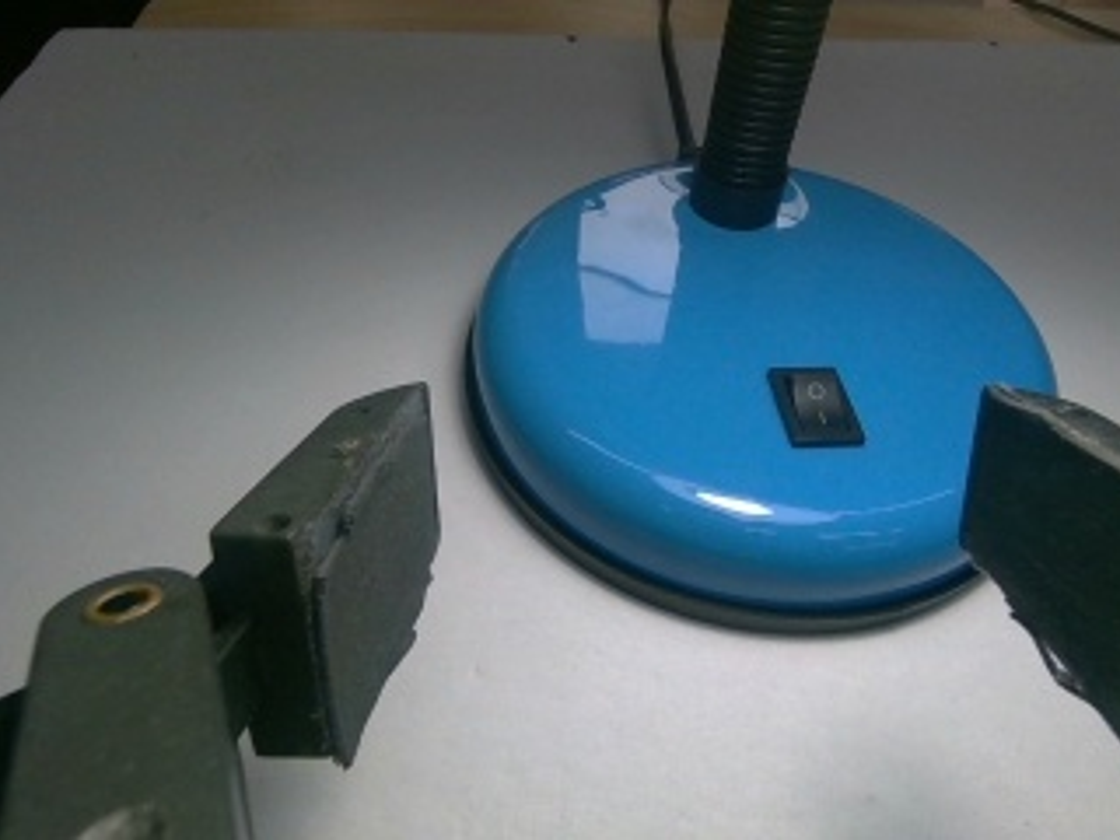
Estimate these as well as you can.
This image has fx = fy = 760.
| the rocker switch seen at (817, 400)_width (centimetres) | 1.5 |
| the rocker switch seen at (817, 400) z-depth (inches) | 6.2 |
